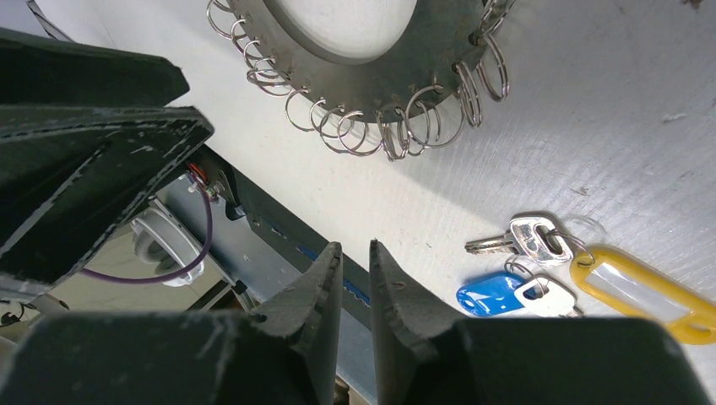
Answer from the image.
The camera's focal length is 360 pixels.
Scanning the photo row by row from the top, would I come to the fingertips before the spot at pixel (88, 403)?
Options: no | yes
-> yes
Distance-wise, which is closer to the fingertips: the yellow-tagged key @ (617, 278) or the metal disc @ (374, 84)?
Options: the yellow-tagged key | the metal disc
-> the metal disc
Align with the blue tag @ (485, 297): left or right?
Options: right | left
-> right
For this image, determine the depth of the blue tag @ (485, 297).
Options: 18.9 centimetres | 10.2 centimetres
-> 18.9 centimetres
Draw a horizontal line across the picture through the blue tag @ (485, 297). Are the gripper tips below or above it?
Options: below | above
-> above
